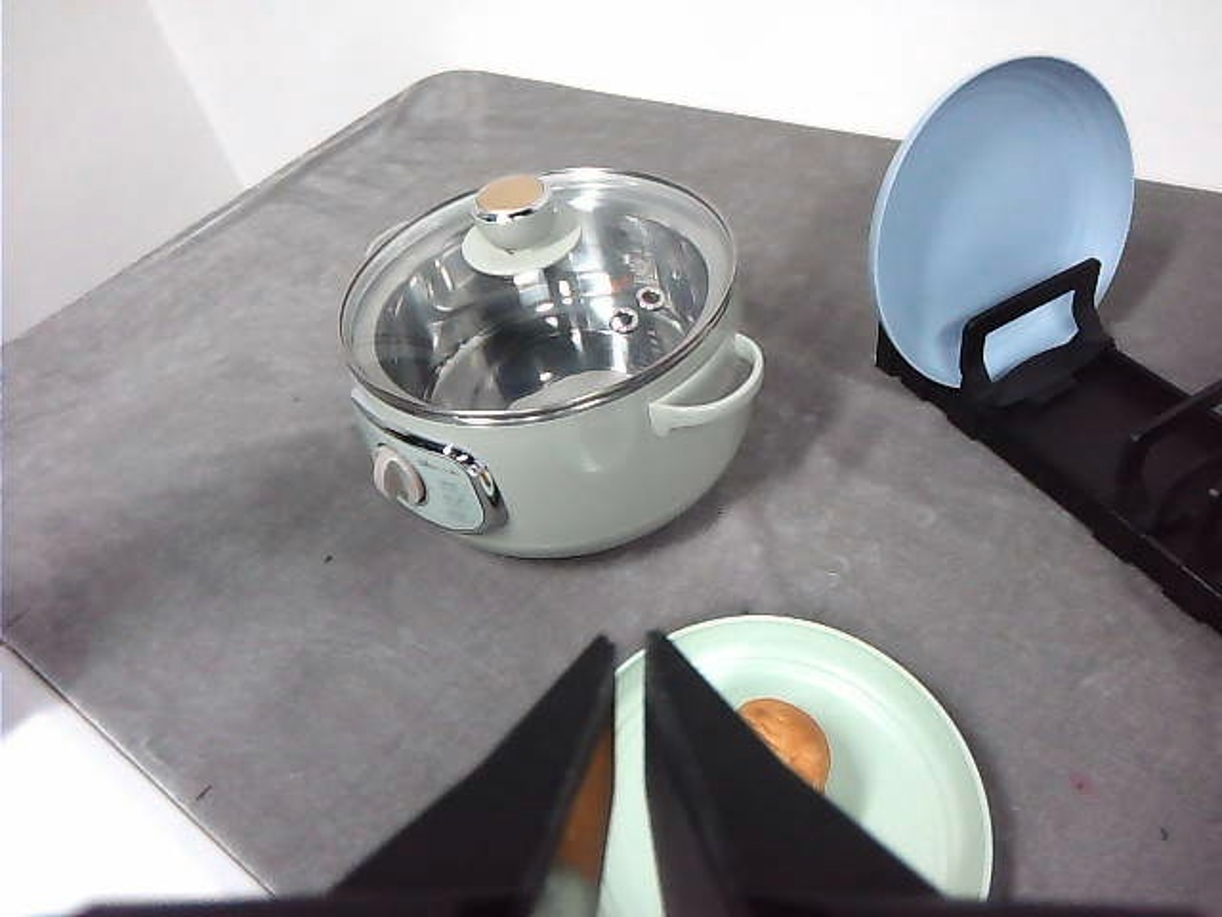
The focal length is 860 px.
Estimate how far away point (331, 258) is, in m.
0.830
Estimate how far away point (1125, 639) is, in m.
0.454
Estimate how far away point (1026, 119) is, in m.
0.529
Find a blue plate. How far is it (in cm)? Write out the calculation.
Position in the image: (1007, 190)
Edges: (874, 285), (1127, 134)
Span in pixels = sqrt((1127 - 874)**2 + (285 - 134)**2) = 295 px
Physical span ~ 19.1 cm
Distance = focal length * physical span / span in pixels = 860 * 19.1 / 295 = 55.7 cm
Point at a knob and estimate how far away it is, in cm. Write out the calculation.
Position in the image: (396, 478)
Edges: (375, 457), (419, 502)
Span in pixels = sqrt((419 - 375)**2 + (502 - 457)**2) = 63 px
Physical span ~ 3.5 cm
Distance = focal length * physical span / span in pixels = 860 * 3.5 / 63 = 47.8 cm
